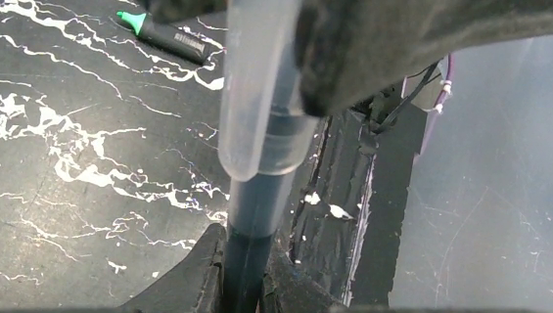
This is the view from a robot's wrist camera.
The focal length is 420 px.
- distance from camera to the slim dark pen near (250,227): 8.2 centimetres
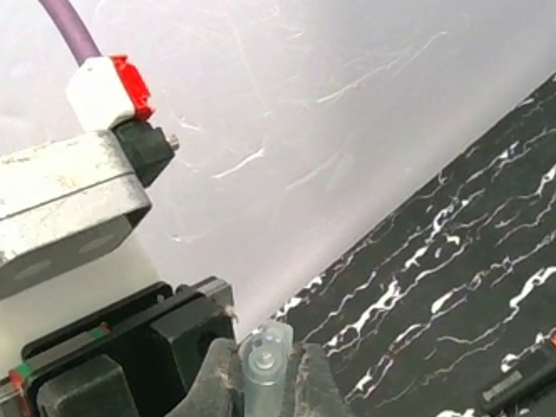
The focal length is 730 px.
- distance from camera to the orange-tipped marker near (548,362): 53.9 centimetres
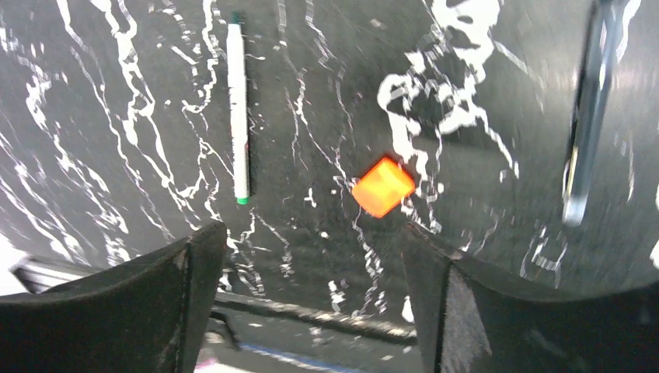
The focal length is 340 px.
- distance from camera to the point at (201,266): 11.7 centimetres
